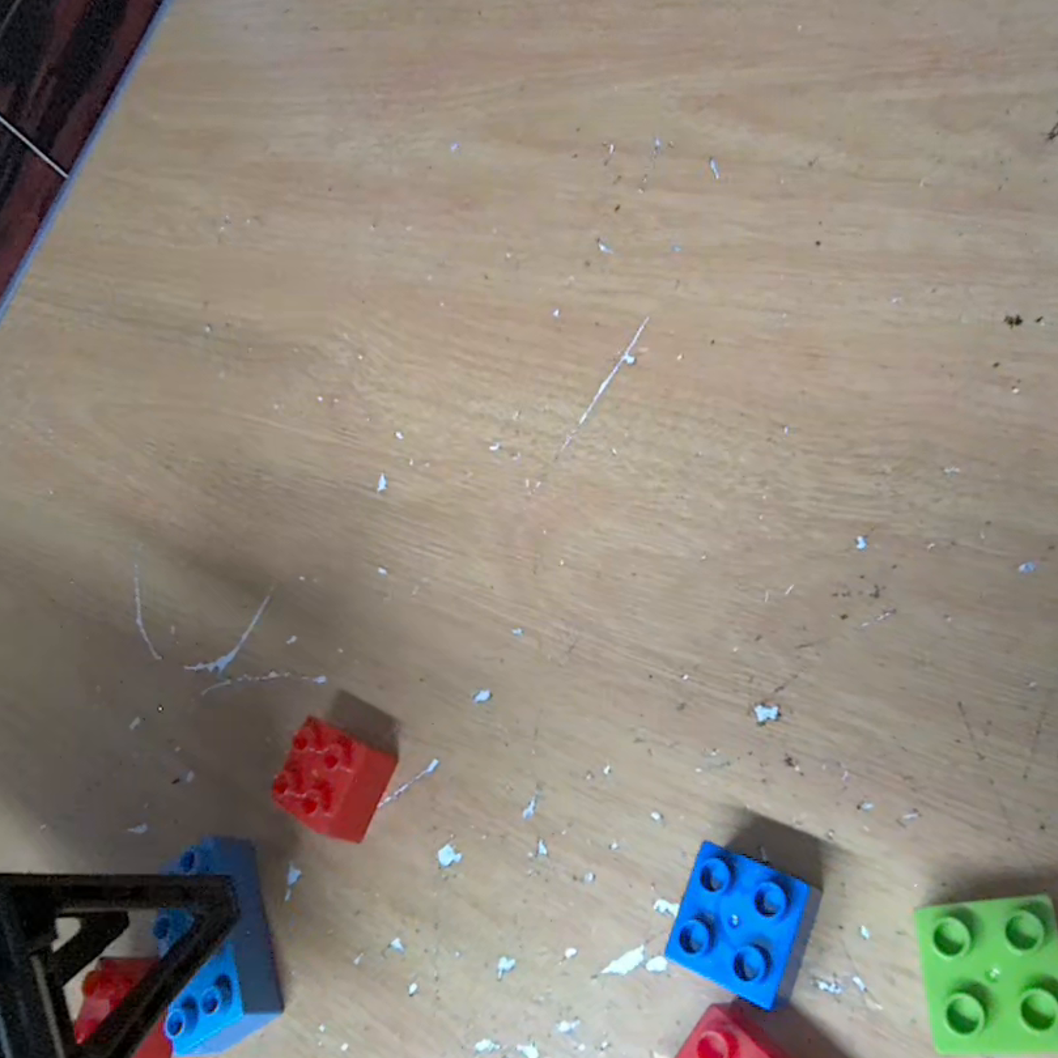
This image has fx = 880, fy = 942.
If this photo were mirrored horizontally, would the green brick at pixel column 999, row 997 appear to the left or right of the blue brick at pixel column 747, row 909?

left

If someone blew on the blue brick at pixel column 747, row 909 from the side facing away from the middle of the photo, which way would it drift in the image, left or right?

left

